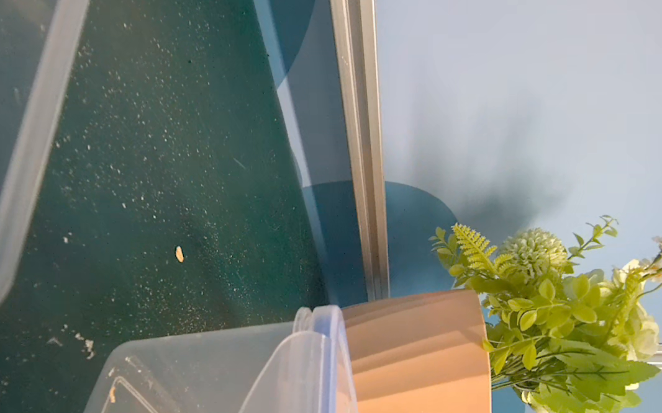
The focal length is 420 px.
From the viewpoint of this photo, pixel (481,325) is 408 millimetres away.
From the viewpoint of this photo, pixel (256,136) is 330 millimetres away.
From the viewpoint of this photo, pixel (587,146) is 487 millimetres away.
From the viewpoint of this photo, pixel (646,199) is 532 millimetres away.
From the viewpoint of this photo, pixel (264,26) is 362 millimetres away.
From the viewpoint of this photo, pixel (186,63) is 225 millimetres away.
